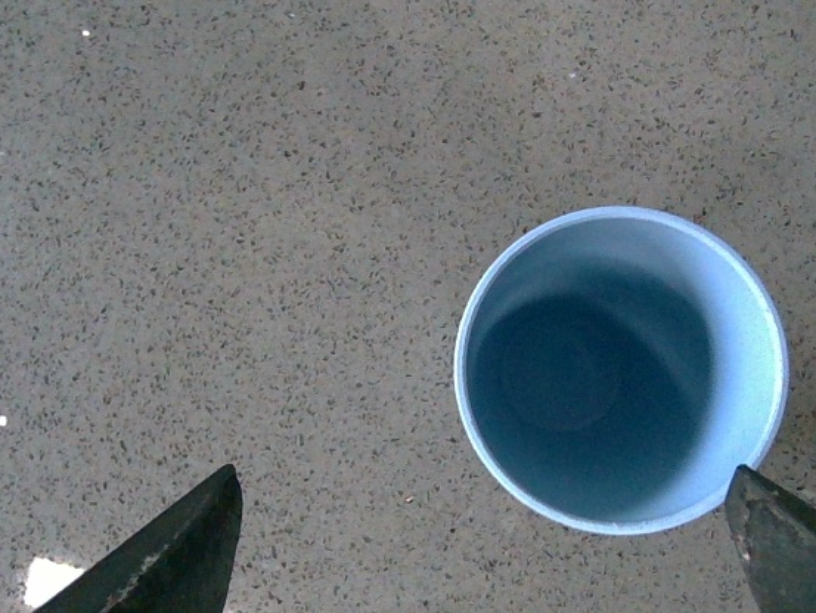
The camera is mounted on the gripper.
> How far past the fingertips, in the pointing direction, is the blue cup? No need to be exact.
About 5 in.
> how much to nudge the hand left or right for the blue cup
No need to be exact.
Right by 3 in.
